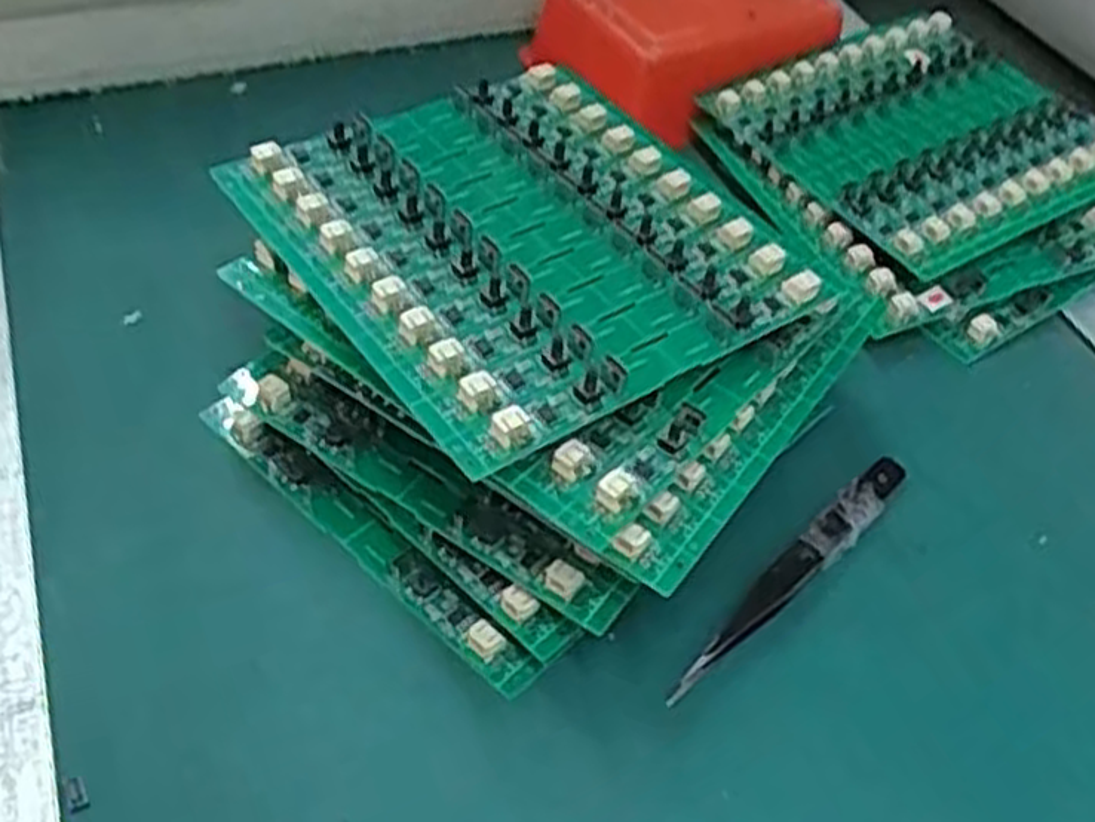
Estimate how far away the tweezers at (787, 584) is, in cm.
32.6
